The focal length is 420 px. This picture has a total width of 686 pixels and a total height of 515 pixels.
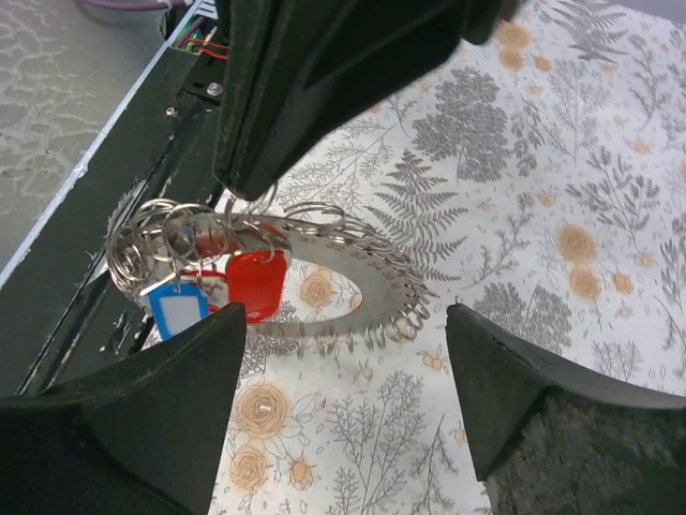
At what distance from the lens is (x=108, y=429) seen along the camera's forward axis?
0.066 metres

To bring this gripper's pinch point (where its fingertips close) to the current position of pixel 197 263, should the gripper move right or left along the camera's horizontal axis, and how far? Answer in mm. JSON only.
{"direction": "left", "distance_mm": 55}

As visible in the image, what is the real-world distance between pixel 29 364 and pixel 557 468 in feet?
1.236

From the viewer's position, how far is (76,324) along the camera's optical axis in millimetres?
335

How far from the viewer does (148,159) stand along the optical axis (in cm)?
39.3

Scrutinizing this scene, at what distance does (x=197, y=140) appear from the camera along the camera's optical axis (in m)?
0.410

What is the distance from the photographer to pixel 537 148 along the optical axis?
1.459ft

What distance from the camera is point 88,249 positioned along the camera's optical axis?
356 mm

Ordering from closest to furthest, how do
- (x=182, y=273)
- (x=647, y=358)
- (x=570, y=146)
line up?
(x=182, y=273)
(x=647, y=358)
(x=570, y=146)

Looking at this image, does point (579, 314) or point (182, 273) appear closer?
point (182, 273)

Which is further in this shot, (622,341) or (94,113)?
(94,113)

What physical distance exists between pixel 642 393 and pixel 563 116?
0.474 meters

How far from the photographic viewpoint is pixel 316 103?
112 mm

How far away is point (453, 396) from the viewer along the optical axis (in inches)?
13.42

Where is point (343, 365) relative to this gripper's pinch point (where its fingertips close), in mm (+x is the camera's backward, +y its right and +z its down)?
(-193, -2, 65)

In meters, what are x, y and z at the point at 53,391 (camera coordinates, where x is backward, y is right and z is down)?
(-0.073, -0.052, 0.023)

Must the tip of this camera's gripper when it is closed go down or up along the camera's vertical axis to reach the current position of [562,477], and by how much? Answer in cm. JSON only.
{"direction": "down", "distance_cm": 1.8}

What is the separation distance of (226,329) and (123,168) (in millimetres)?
330

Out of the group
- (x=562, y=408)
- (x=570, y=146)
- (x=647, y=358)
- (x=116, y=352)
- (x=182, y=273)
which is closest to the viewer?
(x=562, y=408)

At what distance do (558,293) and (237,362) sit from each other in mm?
336

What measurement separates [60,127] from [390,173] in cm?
32.3

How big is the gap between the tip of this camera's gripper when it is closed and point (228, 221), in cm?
5.3

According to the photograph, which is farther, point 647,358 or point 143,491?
point 647,358

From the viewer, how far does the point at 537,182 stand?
0.428 m

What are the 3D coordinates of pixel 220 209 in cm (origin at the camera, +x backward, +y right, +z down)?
(-38.5, -11.6, -4.8)

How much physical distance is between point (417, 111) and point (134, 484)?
17.37 inches

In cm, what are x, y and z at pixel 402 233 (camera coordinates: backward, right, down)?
(-39.3, 5.2, -2.7)
